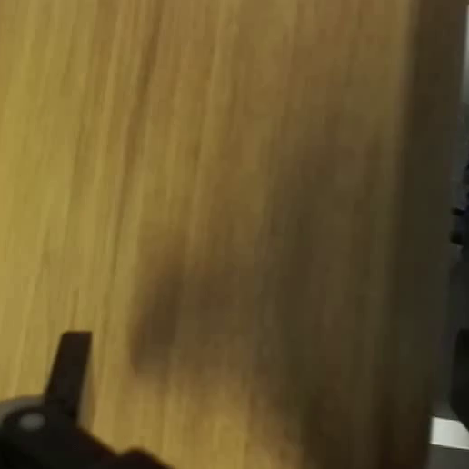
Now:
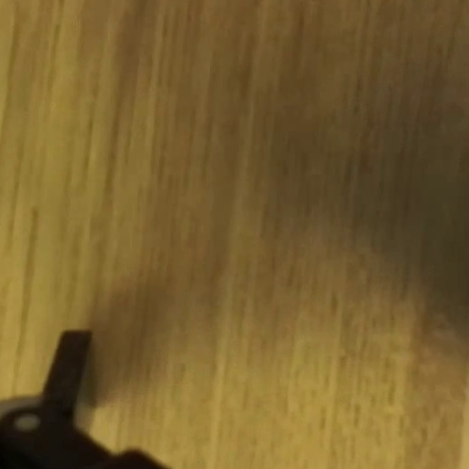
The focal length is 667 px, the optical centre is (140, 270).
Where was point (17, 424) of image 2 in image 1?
on the gripper
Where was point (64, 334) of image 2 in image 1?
on the gripper
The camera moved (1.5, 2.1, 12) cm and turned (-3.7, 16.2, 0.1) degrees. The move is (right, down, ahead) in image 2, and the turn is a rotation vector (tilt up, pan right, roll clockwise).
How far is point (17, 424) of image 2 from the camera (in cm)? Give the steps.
Same point in image 1: it moves with the camera, so can't triangulate
Estimated depth ≈ 11.3 cm
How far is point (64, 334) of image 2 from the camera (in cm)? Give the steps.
Same point in image 1: it moves with the camera, so can't triangulate
Estimated depth ≈ 15.1 cm
